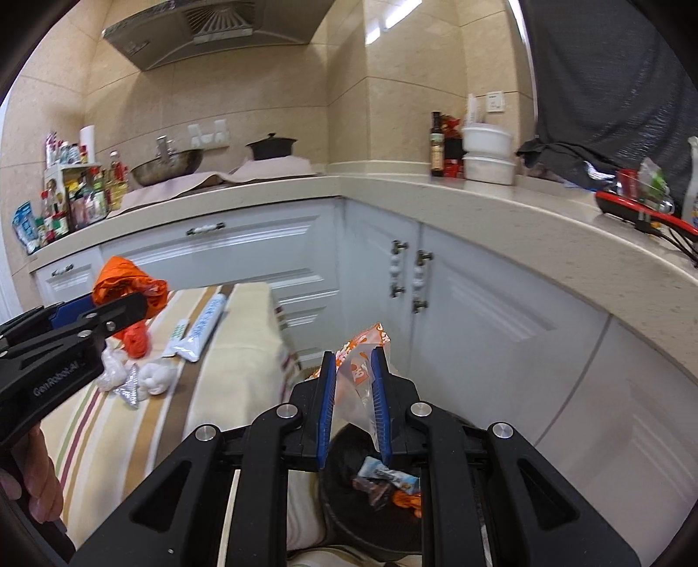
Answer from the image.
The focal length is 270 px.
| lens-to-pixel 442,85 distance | 76 centimetres |
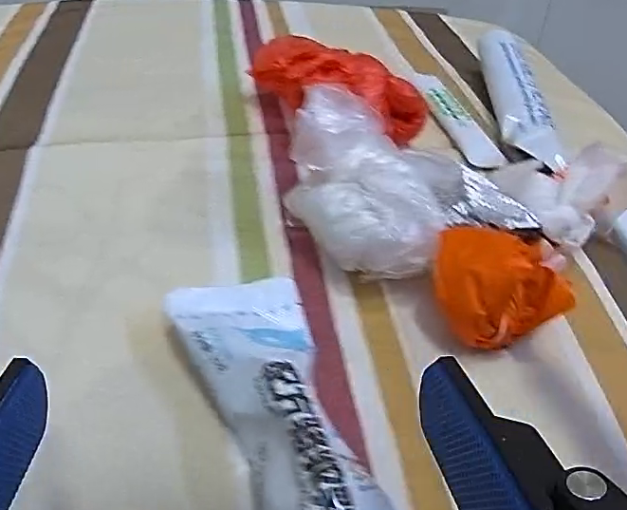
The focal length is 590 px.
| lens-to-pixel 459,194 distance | 23 centimetres |
